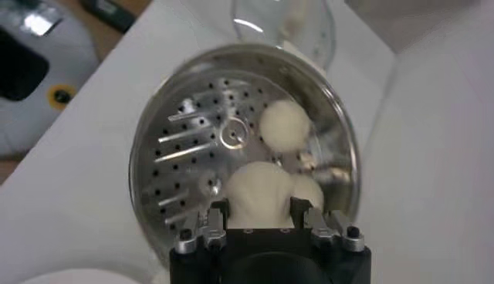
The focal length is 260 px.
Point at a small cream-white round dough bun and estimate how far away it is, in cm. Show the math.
Position in the image: (285, 121)
Opposite edges: (285, 99), (285, 152)
Span in pixels = 152 - 99 = 53 px
True span ≈ 7.4 cm
Distance from the camera = focal length · true span / span in pixels = 260 · 7.4 / 53 = 36.3 cm
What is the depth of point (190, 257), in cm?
13.9
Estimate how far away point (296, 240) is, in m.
0.152
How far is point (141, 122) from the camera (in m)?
0.247
